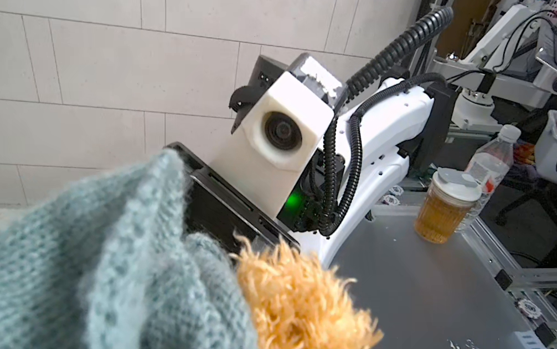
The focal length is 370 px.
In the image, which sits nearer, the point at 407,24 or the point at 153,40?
the point at 153,40

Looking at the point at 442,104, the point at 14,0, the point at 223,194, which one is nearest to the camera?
the point at 223,194

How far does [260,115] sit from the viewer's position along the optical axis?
0.602 feet

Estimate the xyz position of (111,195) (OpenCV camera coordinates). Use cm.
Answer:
(-3.4, 0.4, 7.3)

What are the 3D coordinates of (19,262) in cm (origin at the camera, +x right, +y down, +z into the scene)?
(-4.7, 1.5, 6.3)

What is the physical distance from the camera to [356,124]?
0.322m

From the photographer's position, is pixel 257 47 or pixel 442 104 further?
pixel 257 47

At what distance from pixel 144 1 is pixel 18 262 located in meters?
0.602

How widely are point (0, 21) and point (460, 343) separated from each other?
34.10 inches

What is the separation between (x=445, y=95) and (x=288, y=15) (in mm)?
323

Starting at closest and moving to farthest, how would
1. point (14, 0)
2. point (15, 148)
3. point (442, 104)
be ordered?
point (442, 104) < point (14, 0) < point (15, 148)

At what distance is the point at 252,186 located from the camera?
211 millimetres

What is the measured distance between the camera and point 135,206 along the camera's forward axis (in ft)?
0.231

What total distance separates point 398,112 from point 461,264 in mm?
530

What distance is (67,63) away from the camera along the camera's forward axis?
60.3 cm

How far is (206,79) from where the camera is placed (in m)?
0.666

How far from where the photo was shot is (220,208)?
202 millimetres

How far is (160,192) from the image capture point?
0.245 ft

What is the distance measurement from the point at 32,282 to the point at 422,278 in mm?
741

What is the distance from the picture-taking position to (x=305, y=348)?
87 mm

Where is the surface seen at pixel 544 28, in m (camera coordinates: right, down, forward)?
(0.397, -0.201, 0.605)

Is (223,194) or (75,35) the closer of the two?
(223,194)

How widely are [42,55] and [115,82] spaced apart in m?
0.113
